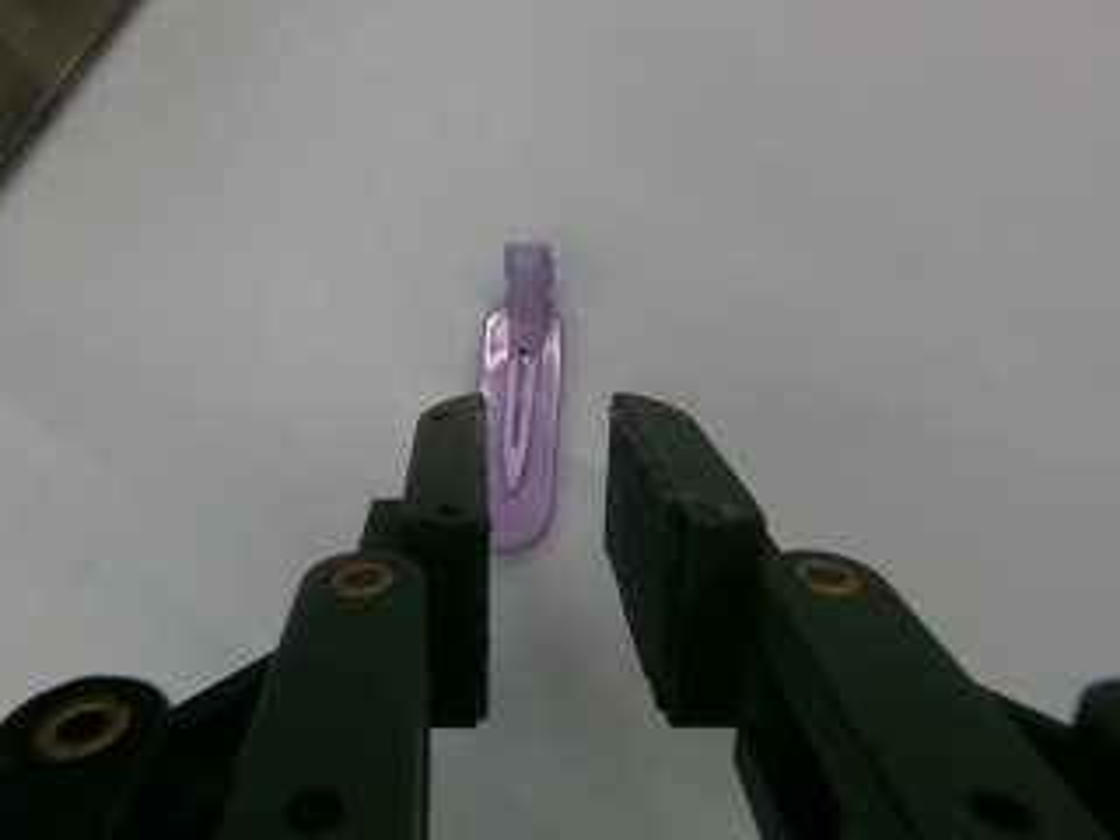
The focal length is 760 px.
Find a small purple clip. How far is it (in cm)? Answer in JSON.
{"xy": [519, 362], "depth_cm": 13.9}
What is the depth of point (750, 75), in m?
0.148
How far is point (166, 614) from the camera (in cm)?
14.1
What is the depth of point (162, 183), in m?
0.162
